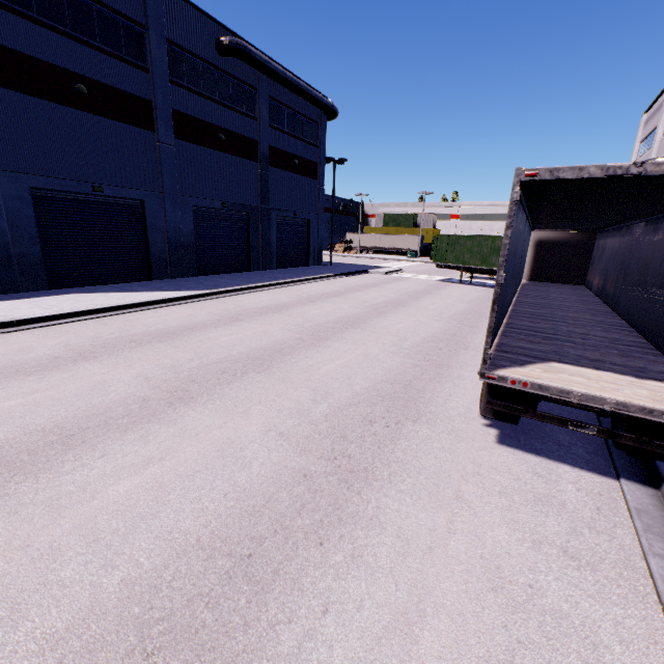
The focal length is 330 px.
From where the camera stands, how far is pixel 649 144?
27922 millimetres

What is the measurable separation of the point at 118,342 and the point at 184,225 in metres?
13.4

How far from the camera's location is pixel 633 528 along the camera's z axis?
3896mm

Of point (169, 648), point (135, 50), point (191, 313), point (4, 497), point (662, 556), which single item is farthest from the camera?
point (135, 50)

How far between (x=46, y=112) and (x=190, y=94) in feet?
26.0

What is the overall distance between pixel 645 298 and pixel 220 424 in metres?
9.39

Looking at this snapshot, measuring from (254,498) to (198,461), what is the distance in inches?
45.2

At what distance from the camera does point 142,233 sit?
1875 cm

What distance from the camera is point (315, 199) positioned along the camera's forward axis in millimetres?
31672

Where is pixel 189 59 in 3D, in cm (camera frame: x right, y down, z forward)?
(-820, -1565, 1908)

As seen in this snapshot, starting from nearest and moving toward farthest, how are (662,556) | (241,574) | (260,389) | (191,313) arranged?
(241,574), (662,556), (260,389), (191,313)

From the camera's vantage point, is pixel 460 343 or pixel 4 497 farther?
pixel 460 343

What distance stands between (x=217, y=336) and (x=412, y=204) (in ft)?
242

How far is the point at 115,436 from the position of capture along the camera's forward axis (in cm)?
521

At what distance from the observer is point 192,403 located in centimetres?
631

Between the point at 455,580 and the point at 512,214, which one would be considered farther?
the point at 512,214

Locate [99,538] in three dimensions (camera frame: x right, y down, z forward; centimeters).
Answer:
(-244, 217, 348)

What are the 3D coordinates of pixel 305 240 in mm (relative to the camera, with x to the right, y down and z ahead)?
(-2548, -8841, 31969)

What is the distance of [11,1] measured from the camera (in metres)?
12.8

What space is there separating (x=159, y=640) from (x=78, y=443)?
11.4 feet

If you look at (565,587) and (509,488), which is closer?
(565,587)

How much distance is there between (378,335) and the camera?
11.2 m

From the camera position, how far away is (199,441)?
17.0 feet
